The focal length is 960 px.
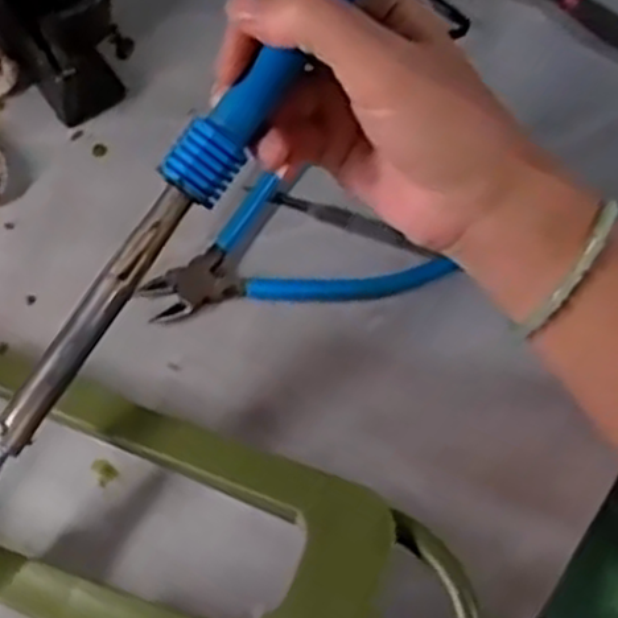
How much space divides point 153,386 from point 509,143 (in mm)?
189

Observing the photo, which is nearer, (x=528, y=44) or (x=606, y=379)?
(x=606, y=379)

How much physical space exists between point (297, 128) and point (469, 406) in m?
0.154

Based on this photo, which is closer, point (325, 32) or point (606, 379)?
point (325, 32)

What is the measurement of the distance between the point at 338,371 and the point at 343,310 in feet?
0.099

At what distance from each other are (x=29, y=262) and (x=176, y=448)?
0.439 ft

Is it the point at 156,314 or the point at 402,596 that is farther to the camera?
the point at 156,314

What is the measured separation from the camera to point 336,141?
16.07 inches

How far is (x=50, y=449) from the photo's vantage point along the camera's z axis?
1.379 feet

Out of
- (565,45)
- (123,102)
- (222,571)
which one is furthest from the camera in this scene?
(565,45)

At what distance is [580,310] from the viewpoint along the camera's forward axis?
15.53 inches

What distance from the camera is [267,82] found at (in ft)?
1.165

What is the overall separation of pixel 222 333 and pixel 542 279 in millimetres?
148

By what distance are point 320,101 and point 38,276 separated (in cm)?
16.2

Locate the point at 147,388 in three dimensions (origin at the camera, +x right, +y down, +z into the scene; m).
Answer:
(-0.076, 0.038, 0.444)

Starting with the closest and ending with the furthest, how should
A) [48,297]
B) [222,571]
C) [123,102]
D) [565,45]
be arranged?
1. [222,571]
2. [48,297]
3. [123,102]
4. [565,45]

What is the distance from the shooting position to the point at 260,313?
465 mm

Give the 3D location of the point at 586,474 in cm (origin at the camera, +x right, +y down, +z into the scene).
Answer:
(12.1, 7.5, 44.6)

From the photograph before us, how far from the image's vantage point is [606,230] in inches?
14.90

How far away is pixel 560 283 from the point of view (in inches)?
15.34

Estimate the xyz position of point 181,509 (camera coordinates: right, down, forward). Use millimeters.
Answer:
(-56, 88, 412)

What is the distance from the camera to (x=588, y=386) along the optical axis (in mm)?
412

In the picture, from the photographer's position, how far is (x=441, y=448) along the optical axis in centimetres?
45.3
